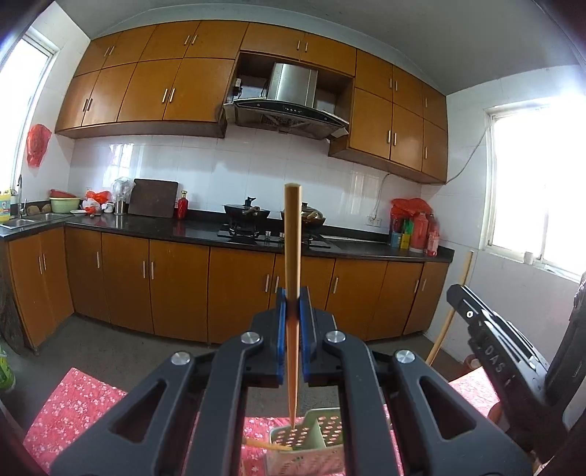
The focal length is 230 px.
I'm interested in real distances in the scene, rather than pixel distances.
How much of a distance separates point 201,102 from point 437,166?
2043 millimetres

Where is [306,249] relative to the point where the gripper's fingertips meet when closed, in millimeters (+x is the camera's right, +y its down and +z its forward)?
(87, 29, 1210)

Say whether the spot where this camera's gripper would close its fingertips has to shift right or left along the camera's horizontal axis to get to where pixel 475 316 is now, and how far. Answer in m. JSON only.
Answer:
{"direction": "right", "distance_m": 0.139}

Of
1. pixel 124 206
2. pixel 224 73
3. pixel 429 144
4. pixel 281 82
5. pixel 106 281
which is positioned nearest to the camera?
pixel 106 281

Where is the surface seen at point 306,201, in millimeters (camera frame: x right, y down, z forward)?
(123, -321, 1884)

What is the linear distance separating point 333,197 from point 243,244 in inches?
39.85

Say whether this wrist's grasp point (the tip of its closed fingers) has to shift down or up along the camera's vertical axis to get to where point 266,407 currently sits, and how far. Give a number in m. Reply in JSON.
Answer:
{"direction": "down", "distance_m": 0.847}

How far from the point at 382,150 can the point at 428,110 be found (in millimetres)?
805

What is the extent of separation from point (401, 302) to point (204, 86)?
2178 millimetres

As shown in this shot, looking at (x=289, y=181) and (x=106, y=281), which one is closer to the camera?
(x=106, y=281)

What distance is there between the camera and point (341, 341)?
7.1 cm

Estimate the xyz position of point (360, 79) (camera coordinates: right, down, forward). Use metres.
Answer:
(0.546, -1.283, 1.414)

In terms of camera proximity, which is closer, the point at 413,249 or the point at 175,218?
the point at 175,218

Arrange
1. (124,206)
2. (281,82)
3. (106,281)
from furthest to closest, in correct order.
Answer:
1. (124,206)
2. (281,82)
3. (106,281)

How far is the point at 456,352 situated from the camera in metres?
1.378

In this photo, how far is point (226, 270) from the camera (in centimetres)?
126.5

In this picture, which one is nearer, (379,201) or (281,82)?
(281,82)

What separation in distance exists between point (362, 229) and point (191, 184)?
1557mm

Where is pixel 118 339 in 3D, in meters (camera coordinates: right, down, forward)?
(-1.190, 0.687, 1.089)

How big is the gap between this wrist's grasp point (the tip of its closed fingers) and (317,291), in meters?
1.327

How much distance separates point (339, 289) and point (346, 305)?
14.6 cm

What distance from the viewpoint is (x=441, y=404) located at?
4.1 cm

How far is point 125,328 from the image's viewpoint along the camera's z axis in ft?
4.033

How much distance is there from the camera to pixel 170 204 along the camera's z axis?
1589 millimetres

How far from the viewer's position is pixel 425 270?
1.591 metres

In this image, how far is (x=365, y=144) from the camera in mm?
1523

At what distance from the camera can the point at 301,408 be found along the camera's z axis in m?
0.954
